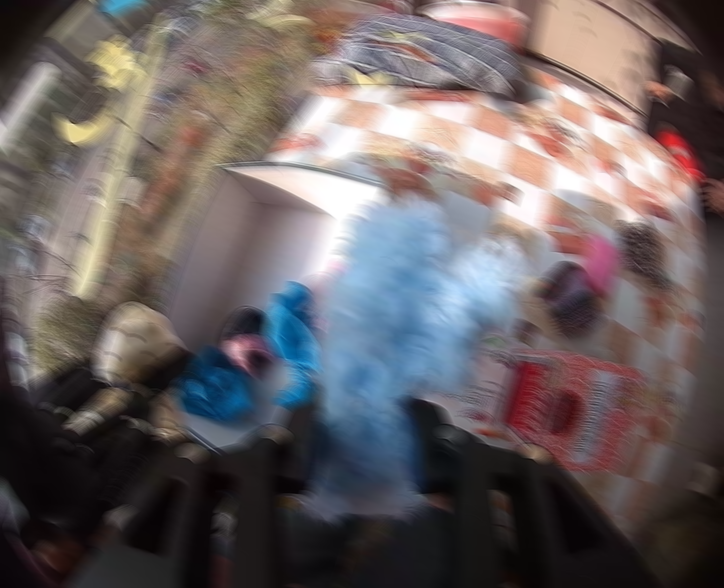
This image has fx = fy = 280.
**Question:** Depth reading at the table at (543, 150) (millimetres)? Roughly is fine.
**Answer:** I'd say 297mm.

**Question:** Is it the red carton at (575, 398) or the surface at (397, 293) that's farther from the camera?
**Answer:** That would be the red carton at (575, 398).

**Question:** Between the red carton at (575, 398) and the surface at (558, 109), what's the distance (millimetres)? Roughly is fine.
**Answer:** Roughly 479mm in a straight line.

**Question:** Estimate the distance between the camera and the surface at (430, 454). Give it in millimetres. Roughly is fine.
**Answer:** Depth: 71mm.

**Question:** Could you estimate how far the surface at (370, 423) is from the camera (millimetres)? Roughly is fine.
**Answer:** 92mm or so.

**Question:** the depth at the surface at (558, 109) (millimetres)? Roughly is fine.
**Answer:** 297mm or so.

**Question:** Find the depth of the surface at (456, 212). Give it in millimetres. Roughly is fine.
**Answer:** It's about 308mm away.

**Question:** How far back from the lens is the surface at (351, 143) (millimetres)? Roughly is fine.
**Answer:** 346mm from the camera.

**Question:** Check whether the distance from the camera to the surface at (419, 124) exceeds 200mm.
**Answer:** Yes

